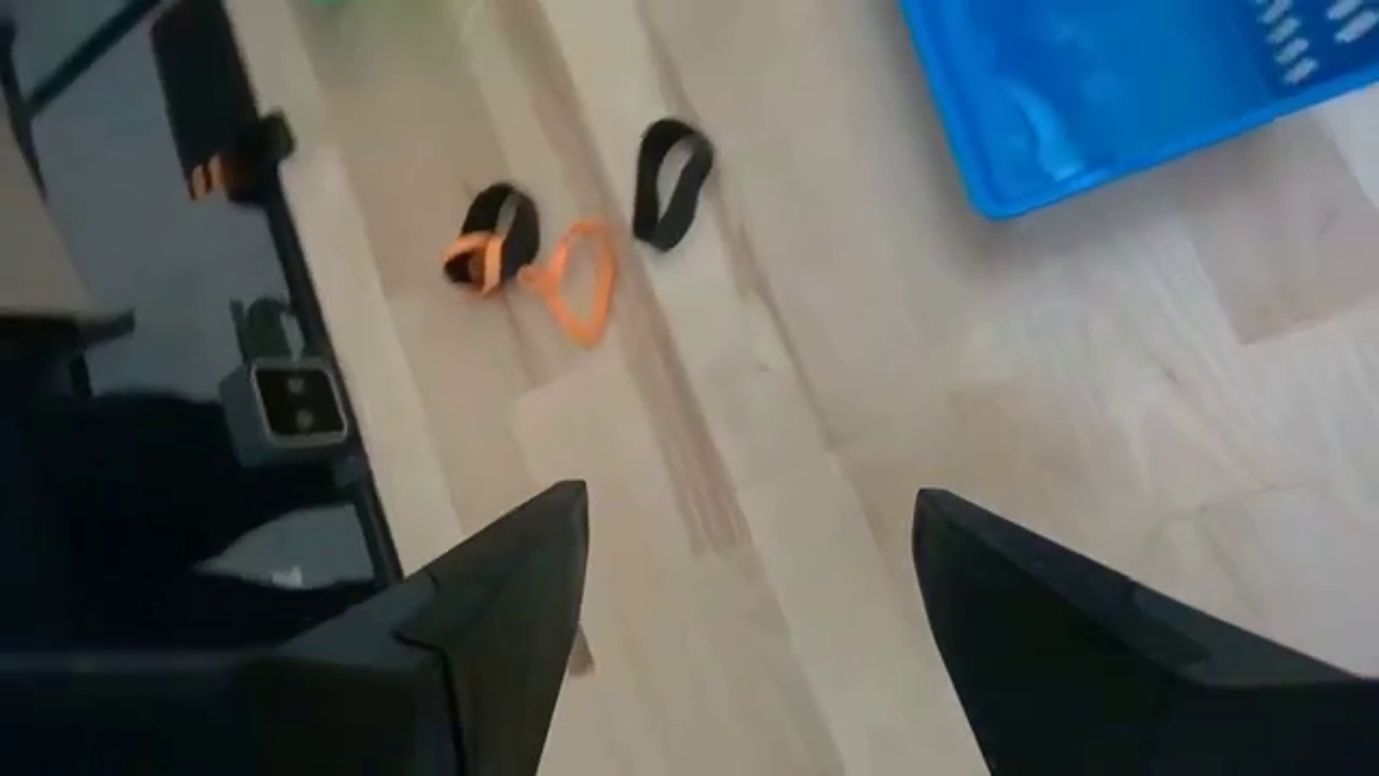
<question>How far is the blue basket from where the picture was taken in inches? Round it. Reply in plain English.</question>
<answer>Close to 10 inches.</answer>
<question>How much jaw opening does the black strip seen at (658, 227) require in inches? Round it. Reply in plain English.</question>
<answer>Roughly 1 inch.</answer>
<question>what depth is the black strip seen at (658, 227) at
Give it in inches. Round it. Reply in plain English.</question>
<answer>The depth is 12 inches.</answer>
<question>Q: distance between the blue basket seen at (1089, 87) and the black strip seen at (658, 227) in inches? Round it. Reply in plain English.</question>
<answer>~7 inches</answer>
